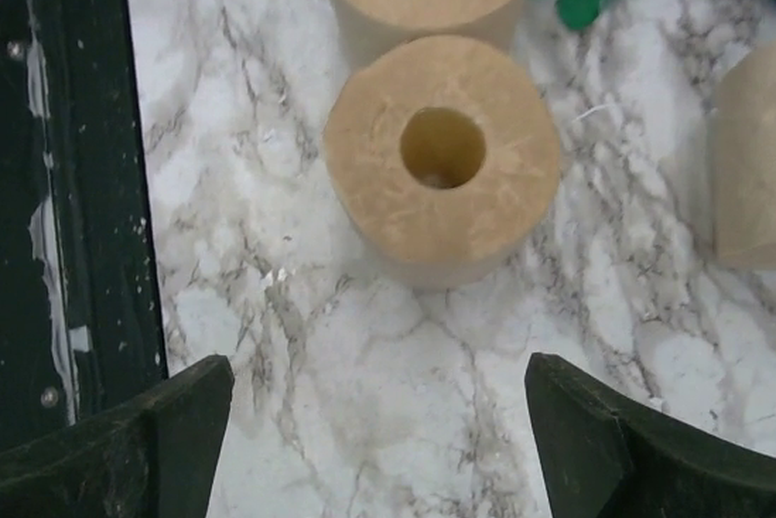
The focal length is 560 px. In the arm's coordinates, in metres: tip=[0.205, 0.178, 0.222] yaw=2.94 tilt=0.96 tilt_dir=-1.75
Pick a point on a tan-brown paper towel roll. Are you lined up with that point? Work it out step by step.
Tan-brown paper towel roll: pixel (440, 136)
Spot straight below the gripper: (400, 350)
Error right in the image: about 0.023 m
Error up in the image: about 0.106 m
Image right, in the arm's axes = (cos(yaw), sin(yaw)) = (cos(2.94), sin(2.94)) = (-0.980, 0.200)
Image up, in the arm's axes = (-sin(yaw), cos(yaw)) = (-0.200, -0.980)
Move = error right * image right + error up * image up = 0.023 * (-0.980, 0.200) + 0.106 * (-0.200, -0.980) = (-0.044, -0.099) m
New position = tip + move = (0.205, 0.178) + (-0.044, -0.099) = (0.161, 0.079) m
Distance to move = sqrt((-0.044)^2 + (-0.099)^2) = 0.108 m
Lined up (within 0.02 m)? 0.108 >= 0.02, so no
